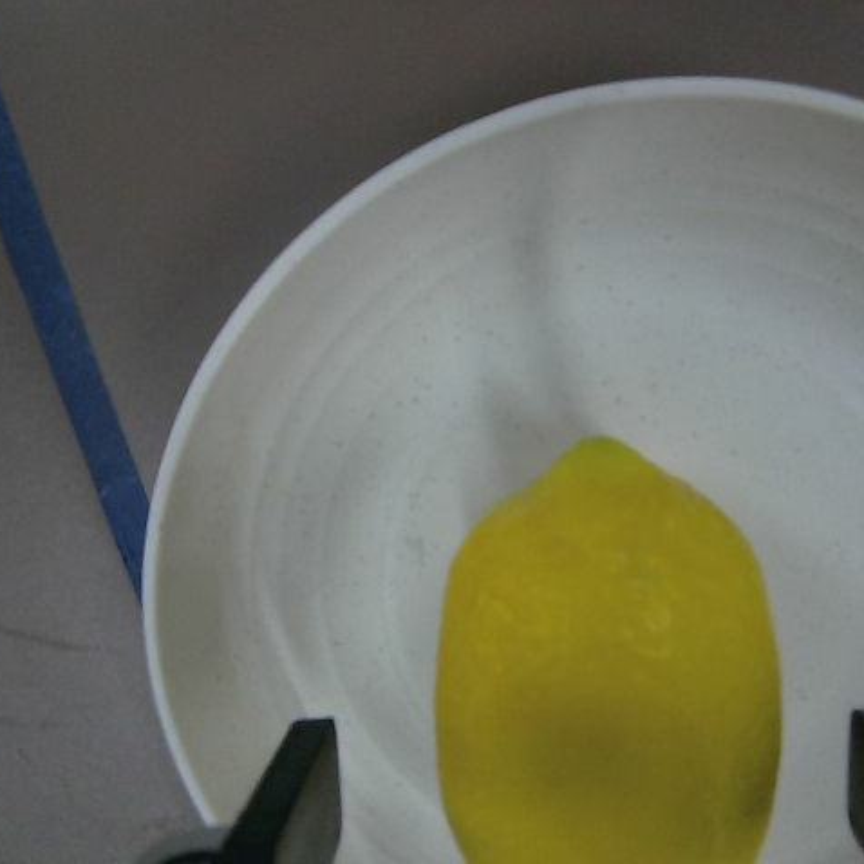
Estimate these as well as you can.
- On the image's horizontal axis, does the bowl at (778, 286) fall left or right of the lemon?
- right
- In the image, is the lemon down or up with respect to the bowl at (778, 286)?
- down
